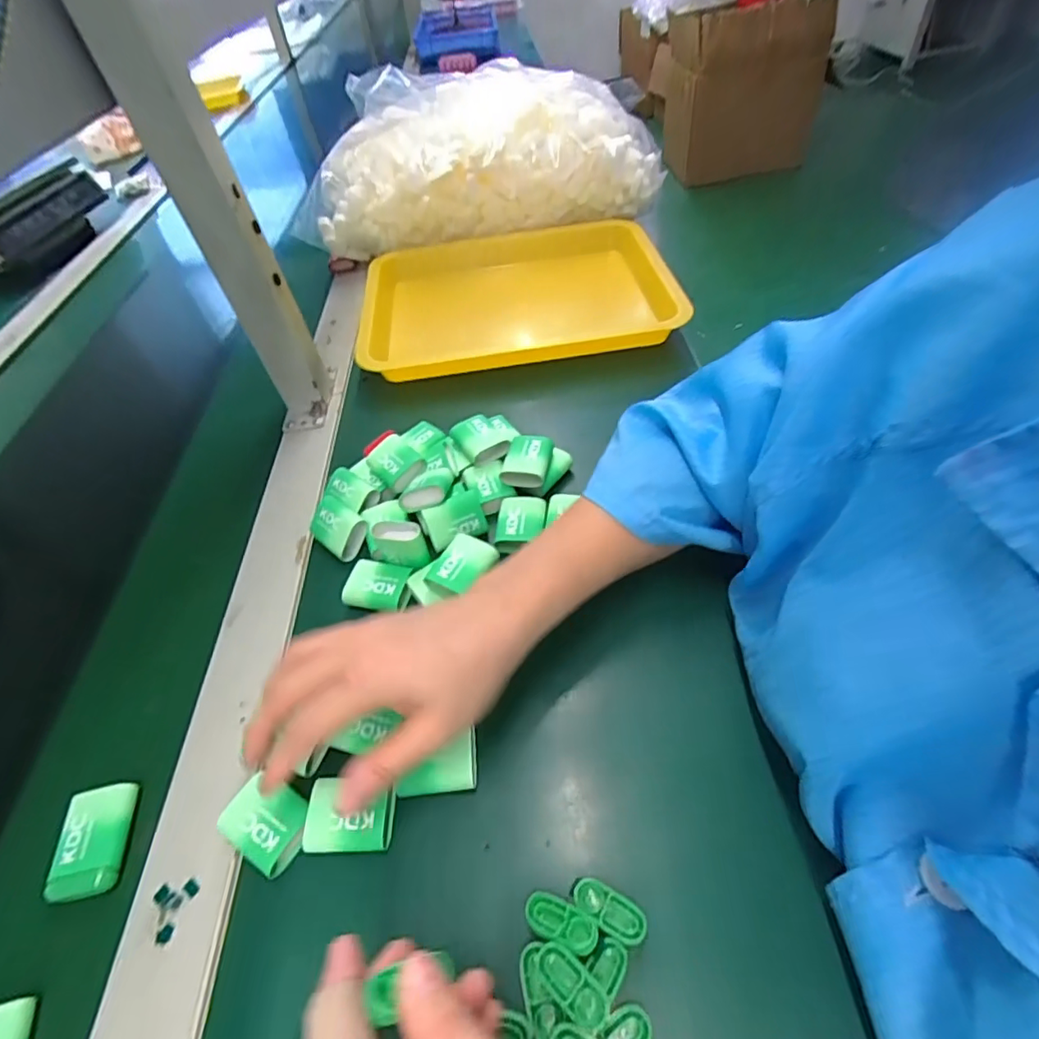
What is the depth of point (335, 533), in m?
0.40
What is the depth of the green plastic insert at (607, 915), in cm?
25.1
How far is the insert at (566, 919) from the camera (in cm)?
24.7
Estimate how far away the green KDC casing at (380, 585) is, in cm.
37.9
